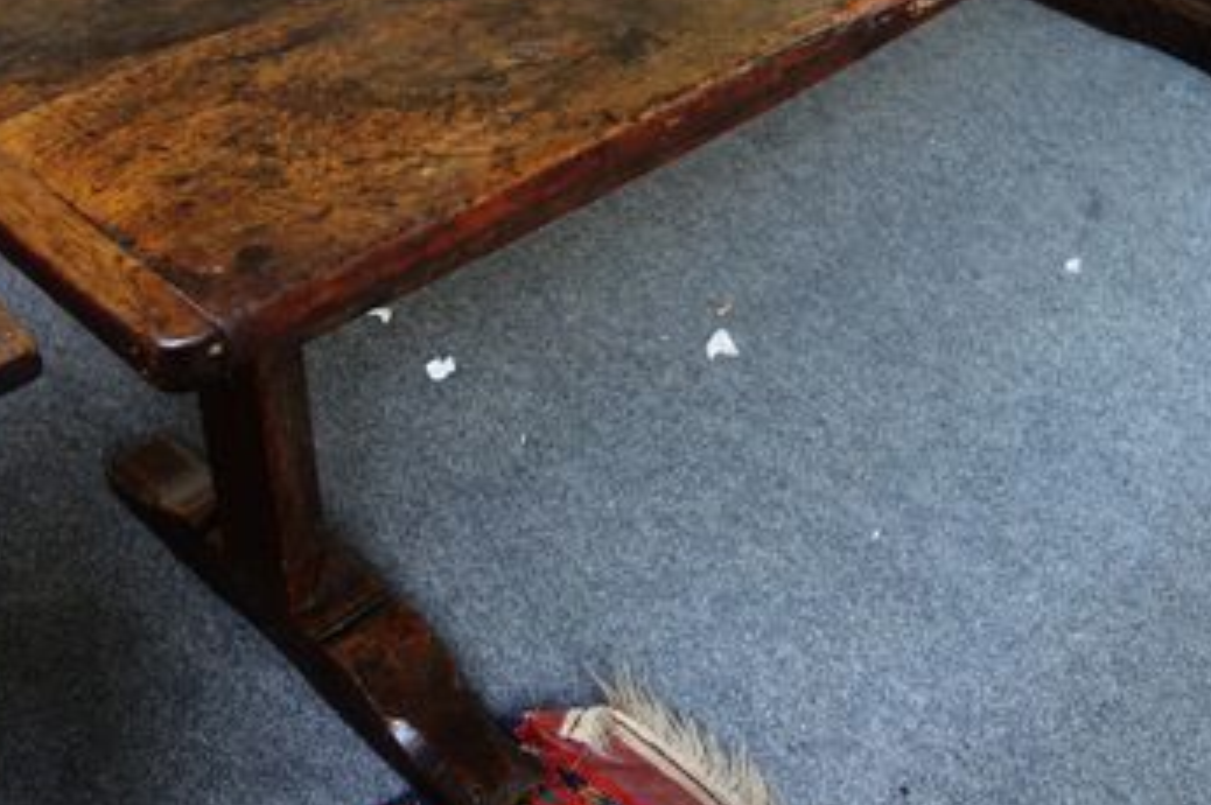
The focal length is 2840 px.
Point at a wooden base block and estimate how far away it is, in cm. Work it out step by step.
Pixel: (348, 649)
Edges: (127, 449), (519, 803)
Apparent span = √((519 - 127)² + (803 - 449)²) = 528 px
True span ≈ 50.0 cm
Depth = focal length × true span / apparent span = 2840 × 50.0 / 528 = 268.9 cm
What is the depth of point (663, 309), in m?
3.288
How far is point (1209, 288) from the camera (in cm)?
335.0
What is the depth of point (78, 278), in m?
2.079
